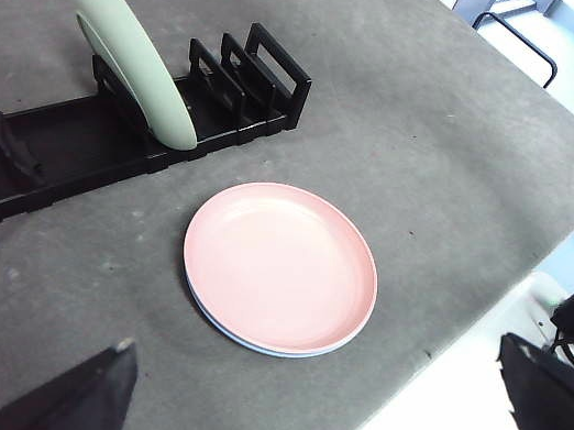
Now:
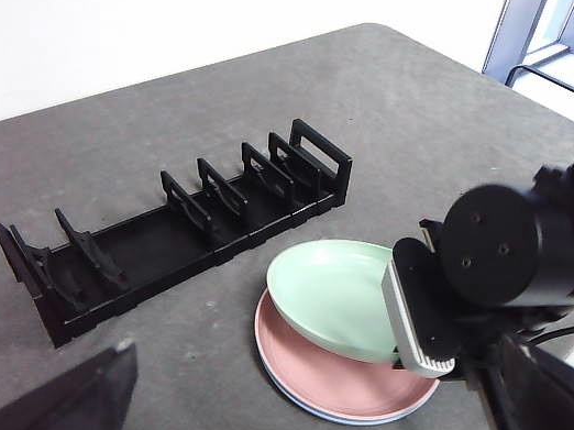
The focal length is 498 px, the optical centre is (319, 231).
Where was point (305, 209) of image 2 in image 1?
[252, 127]
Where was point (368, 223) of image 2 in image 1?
[317, 153]
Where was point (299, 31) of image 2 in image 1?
out of view
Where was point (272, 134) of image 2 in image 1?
[226, 35]
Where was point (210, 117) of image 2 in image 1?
[157, 2]
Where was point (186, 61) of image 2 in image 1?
out of view
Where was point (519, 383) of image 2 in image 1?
on the gripper
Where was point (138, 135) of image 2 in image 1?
[69, 8]
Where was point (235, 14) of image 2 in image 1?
out of view
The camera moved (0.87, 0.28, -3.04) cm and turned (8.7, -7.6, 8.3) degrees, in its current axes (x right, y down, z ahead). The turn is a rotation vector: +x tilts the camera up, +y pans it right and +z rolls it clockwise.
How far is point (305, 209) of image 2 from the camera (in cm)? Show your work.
Match in image 1: (252, 127)
Lens distortion: small
Corrected for the turn = (252, 127) rotated by (-8.7, 7.6, -8.3) degrees = (310, 210)
Disparity in x = 310 − 305 = 5 px, too small to triangulate
Depth by eye ≈ 66.5 cm
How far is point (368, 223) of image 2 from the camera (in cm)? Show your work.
Match in image 1: (317, 153)
Lens distortion: small
Corrected for the turn = (317, 153) rotated by (-8.7, 7.6, -8.3) degrees = (377, 225)
Disparity in x = 377 − 368 = 9 px, too small to triangulate
Depth by eye ≈ 69.6 cm
